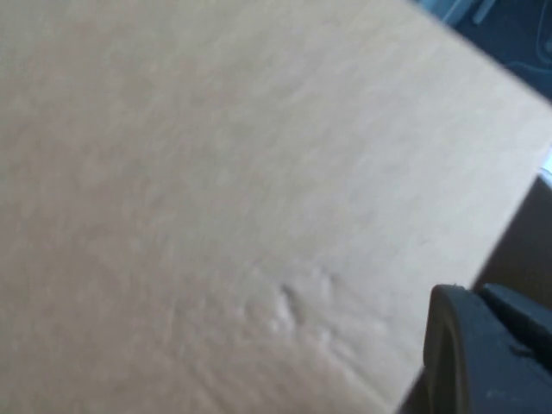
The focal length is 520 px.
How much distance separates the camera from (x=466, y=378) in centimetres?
8.1

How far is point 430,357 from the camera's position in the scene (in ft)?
0.377

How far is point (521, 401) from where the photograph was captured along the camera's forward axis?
0.074 m

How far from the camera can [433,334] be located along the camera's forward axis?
0.113 m

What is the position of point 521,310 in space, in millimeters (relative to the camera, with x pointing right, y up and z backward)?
(47, -19, -102)

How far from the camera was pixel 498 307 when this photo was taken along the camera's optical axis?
4.09 inches

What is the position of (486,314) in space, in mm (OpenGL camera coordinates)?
(40, -19, -100)

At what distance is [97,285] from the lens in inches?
5.56

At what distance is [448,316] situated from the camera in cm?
10.2

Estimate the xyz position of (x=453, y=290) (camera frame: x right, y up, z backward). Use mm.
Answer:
(38, -17, -113)

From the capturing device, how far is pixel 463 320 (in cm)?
9.8

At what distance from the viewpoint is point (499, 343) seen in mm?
90
